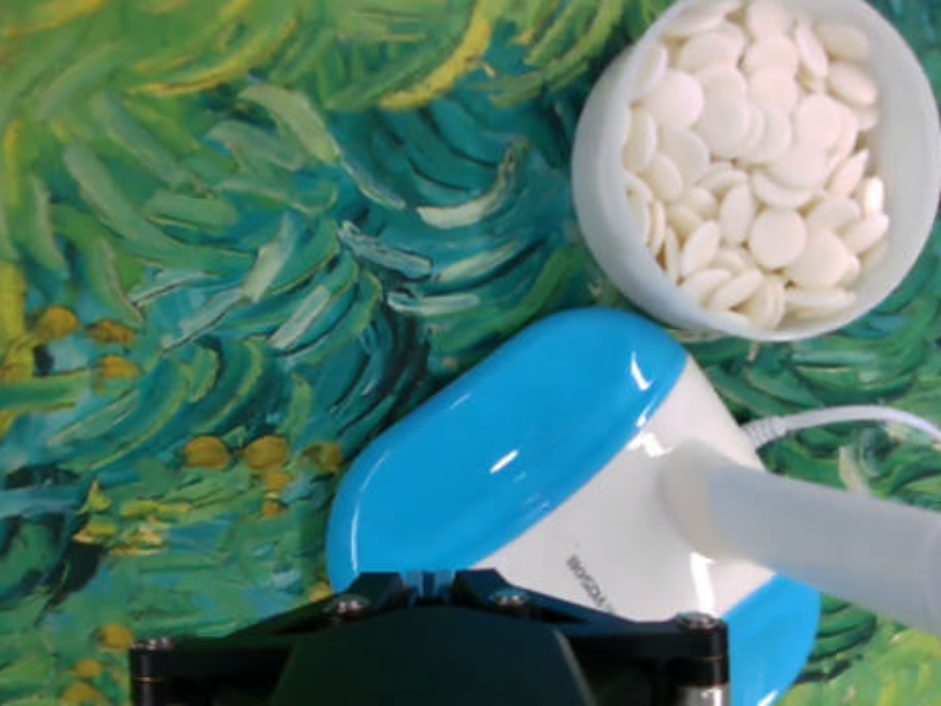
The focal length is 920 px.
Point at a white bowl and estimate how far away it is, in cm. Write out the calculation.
Location: (907, 154)
Edge pixels: (631, 297), (897, 31)
Span in pixels = √((897 − 631)² + (297 − 31)²) = 376 px
Actual span ≈ 13.9 cm
Depth = focal length × actual span ÷ span in pixels = 920 × 13.9 ÷ 376 = 34.0 cm
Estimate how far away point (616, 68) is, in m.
0.331
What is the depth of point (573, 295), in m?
0.355
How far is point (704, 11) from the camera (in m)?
0.330
